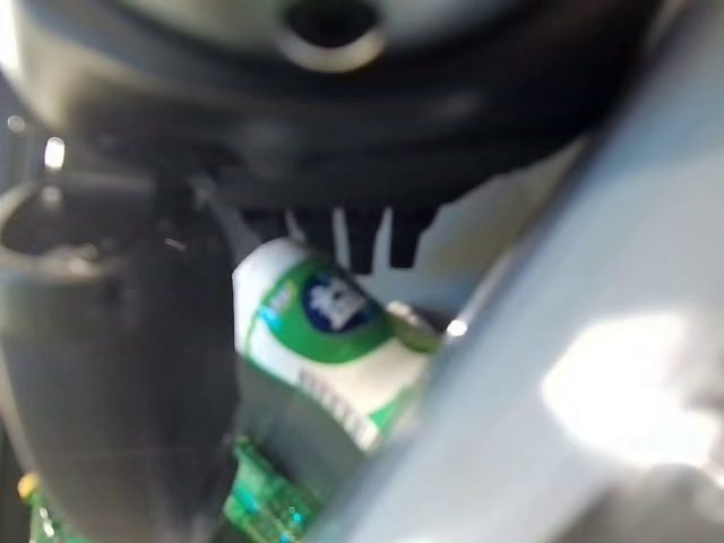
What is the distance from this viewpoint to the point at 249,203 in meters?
0.068

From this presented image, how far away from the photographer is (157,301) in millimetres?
51

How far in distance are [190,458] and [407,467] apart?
0.040 metres

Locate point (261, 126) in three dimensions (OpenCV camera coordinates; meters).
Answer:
(-0.014, -0.023, 0.050)

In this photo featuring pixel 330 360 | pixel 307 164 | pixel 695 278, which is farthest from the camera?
pixel 330 360

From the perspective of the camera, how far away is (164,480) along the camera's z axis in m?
0.060

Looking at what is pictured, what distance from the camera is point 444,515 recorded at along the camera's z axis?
0.056m

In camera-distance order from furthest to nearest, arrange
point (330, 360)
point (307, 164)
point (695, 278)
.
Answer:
point (330, 360) → point (307, 164) → point (695, 278)

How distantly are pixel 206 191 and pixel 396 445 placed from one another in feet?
0.198

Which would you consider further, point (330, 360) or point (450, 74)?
point (330, 360)

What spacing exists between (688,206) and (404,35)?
0.123 feet

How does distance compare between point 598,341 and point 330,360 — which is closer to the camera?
point 598,341

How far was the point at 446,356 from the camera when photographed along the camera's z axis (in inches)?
2.64

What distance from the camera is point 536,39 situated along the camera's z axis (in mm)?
41

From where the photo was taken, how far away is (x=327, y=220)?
0.123 meters

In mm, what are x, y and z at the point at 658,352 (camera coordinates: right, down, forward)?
(35, 8, 40)

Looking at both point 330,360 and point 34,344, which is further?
point 330,360

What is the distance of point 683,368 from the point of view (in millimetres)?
38

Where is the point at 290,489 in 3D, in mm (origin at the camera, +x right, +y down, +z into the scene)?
(-75, 218, 361)

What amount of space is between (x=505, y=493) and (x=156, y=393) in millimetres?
55

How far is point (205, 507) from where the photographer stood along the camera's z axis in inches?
2.70

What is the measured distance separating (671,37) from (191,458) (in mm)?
93
